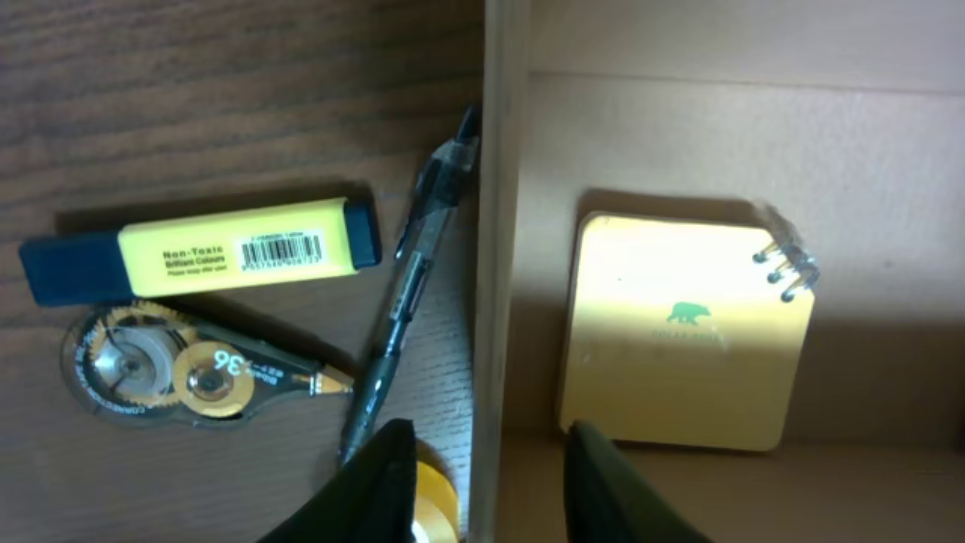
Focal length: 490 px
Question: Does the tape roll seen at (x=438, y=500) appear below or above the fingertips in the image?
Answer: below

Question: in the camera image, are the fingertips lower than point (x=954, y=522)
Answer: no

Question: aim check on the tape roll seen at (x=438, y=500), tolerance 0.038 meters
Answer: no

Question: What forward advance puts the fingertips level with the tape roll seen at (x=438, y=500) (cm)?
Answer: about 5.6 centimeters

